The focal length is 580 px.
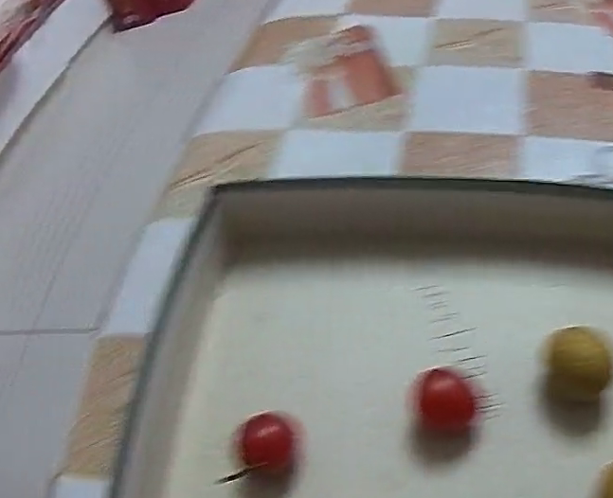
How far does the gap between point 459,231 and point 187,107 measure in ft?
4.362

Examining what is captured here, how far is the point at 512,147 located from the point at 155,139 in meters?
1.242

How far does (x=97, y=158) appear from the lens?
1.438 meters

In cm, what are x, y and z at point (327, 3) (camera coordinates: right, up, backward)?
(0.3, 18.9, -42.4)

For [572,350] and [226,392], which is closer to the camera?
[572,350]

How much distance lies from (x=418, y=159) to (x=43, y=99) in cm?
174.5

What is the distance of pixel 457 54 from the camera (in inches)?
13.85

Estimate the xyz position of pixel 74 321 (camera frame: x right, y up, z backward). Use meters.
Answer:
(-0.470, -0.111, -1.108)

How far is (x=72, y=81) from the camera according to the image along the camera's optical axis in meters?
1.783

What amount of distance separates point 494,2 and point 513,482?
0.349m

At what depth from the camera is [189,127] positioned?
1403mm

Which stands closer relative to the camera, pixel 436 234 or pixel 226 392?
pixel 226 392

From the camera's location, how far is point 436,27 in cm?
37.9

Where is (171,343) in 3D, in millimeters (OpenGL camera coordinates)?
(-53, -34, -224)

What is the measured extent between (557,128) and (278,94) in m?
0.164

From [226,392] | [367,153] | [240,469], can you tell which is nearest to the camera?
[240,469]

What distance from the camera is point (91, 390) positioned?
24.7cm

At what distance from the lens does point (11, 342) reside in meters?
1.133

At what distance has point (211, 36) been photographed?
5.595 ft

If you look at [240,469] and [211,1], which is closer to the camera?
[240,469]

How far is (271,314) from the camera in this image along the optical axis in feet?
0.805

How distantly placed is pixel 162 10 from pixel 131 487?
201.2 cm

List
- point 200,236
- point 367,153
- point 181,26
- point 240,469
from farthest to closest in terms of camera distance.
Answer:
point 181,26 > point 367,153 > point 200,236 > point 240,469
